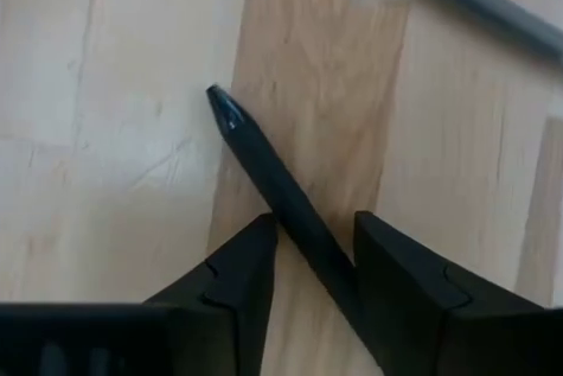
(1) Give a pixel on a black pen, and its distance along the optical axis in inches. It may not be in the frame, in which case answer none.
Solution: x=267, y=174, 3.5 in
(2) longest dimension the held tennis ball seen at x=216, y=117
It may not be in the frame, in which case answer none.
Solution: none
